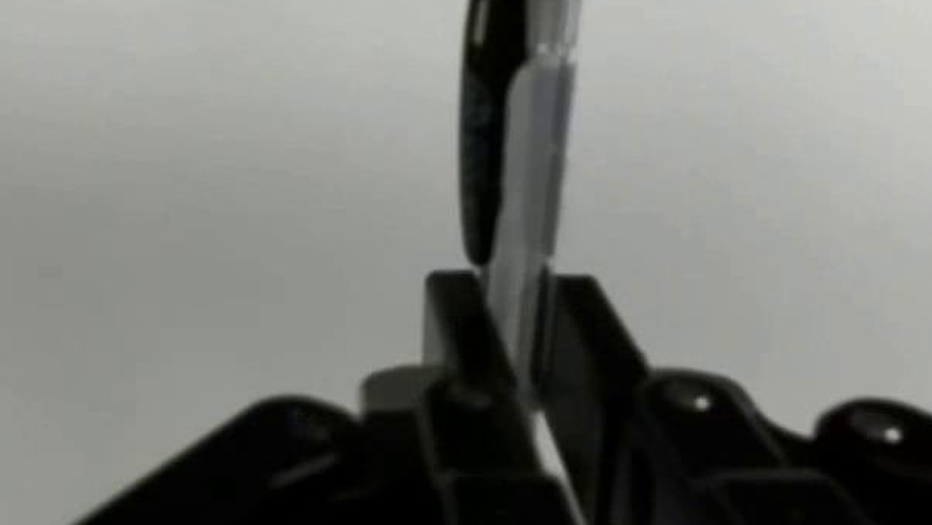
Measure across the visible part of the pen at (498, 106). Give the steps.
Physical size ≈ 1.5 cm
Opposite edges: (460, 103), (568, 113)
Size in pixels = √((568 − 460)² + (113 − 103)²) = 108 px
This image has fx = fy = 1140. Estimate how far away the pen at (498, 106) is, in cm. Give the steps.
Depth = focal length × physical size ÷ size in pixels = 1140 × 1.5 ÷ 108 = 15.8 cm
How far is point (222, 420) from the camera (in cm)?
40.6
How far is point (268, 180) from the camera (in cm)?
40.8
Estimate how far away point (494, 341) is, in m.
0.147
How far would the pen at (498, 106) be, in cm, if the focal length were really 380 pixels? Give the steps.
Depth = focal length × physical size ÷ size in pixels = 380 × 1.5 ÷ 108 = 5.3 cm
